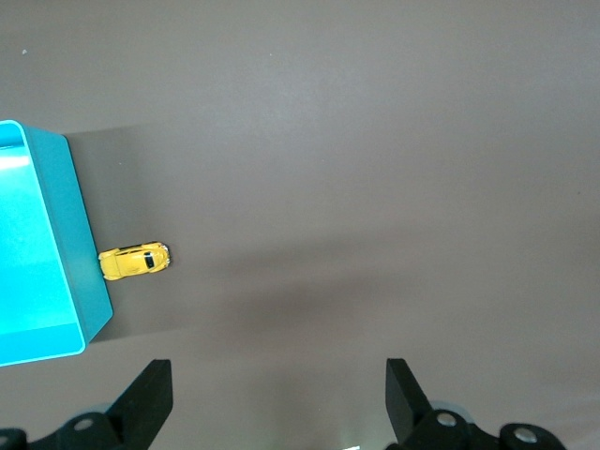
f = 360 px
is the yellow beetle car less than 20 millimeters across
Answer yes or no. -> No.
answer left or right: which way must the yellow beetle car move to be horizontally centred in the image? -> Right.
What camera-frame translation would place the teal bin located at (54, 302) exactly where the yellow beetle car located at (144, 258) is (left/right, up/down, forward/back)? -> 169 millimeters right, 77 millimeters up, 39 millimeters back.
